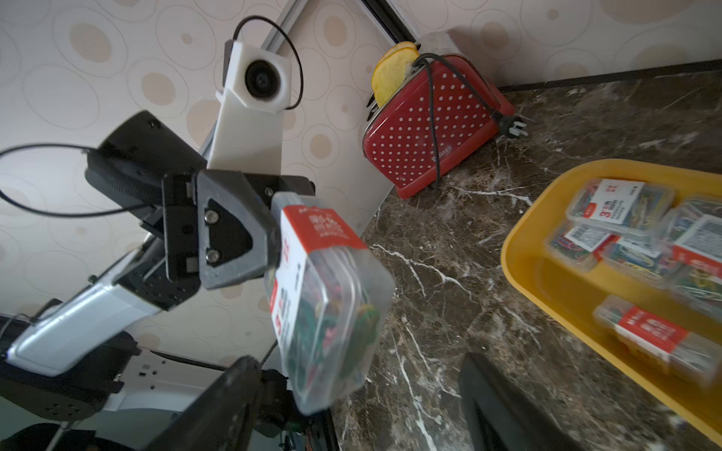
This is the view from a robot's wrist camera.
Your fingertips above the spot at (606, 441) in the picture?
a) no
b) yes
b
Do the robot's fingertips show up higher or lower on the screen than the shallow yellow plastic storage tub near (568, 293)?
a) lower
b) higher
a
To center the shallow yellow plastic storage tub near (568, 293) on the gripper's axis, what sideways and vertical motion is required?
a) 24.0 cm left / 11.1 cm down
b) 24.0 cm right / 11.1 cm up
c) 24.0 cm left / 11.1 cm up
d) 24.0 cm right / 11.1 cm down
d
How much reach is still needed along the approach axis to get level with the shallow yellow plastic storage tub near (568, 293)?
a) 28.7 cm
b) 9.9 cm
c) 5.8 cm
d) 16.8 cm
d
